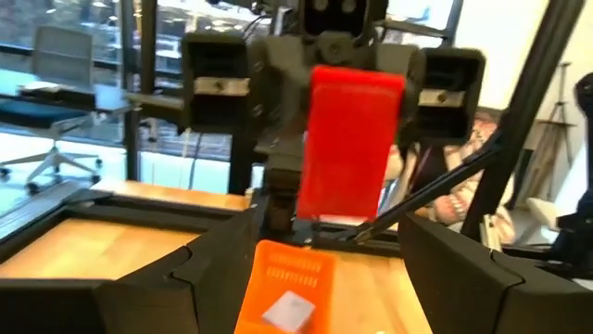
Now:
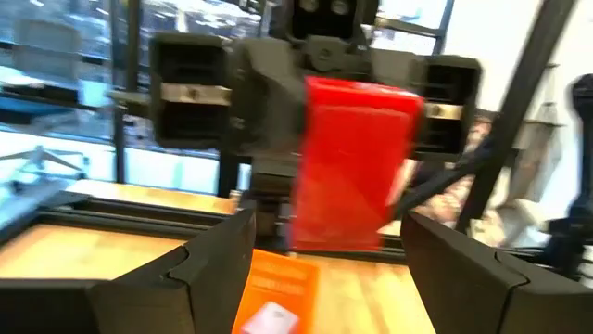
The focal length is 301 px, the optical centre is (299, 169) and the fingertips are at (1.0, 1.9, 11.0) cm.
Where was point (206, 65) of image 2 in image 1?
[229, 60]
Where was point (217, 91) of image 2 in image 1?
[239, 83]
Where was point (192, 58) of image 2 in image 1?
[218, 55]
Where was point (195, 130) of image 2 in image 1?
[222, 117]
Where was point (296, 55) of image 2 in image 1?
[309, 50]
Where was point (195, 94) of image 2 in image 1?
[220, 86]
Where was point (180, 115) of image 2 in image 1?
[208, 105]
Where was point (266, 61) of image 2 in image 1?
[281, 56]
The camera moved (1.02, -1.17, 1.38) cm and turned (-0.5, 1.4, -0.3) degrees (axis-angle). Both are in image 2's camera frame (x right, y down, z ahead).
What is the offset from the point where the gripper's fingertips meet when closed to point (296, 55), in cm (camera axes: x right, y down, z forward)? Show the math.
Same point in image 1: (309, 50)
Lens distortion: small
With the camera's turn undone = (309, 50) rotated by (0.5, -1.4, 0.3) degrees = (302, 47)
Disparity in y = 47 - 55 = -8 px, too small to triangulate
Depth ~ 15.0 cm
Right of the camera = (x - centre x) * depth / focal length = (296 - 299) * 15.0 / 301 = -0.1 cm
Down from the camera = (y - centre y) * depth / focal length = (55 - 169) * 15.0 / 301 = -5.7 cm
From the fingertips = (right, down, depth) - fingertips = (-0.1, -5.7, 15.0) - (1.0, 1.9, 11.0) = (-1.1, -7.6, 4.0) cm
If I closed now, would that point be between the fingertips? no
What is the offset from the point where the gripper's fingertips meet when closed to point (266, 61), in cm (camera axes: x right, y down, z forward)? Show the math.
Same point in image 1: (281, 56)
Lens distortion: small
With the camera's turn undone = (281, 56) rotated by (0.5, -1.4, 0.3) degrees = (274, 53)
Disparity in x = 274 - 266 = 8 px, too small to triangulate
Depth ~ 14.6 cm
Right of the camera = (x - centre x) * depth / focal length = (266 - 299) * 14.6 / 301 = -1.6 cm
Down from the camera = (y - centre y) * depth / focal length = (61 - 169) * 14.6 / 301 = -5.2 cm
From the fingertips = (right, down, depth) - fingertips = (-1.6, -5.2, 14.6) - (1.0, 1.9, 11.0) = (-2.6, -7.1, 3.6) cm
If I closed now, would that point be between the fingertips? no
